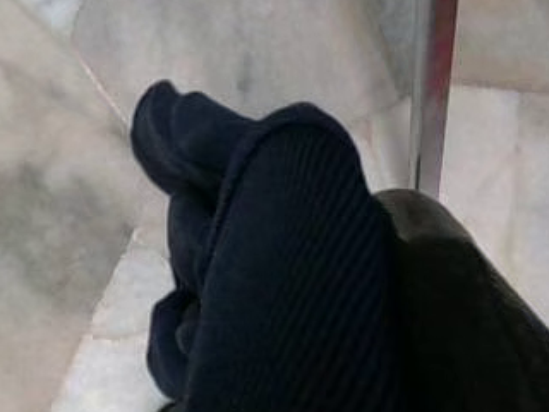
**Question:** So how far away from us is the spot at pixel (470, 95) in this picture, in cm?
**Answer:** 69.2 cm

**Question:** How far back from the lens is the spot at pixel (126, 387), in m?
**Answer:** 0.631 m

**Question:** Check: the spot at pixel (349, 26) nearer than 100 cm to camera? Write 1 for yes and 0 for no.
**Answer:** 1

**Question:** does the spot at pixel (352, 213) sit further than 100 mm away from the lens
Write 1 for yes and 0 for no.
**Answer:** 0

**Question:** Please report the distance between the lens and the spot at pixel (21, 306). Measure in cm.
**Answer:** 63.5 cm

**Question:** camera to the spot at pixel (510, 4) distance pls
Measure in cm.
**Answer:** 70.6 cm

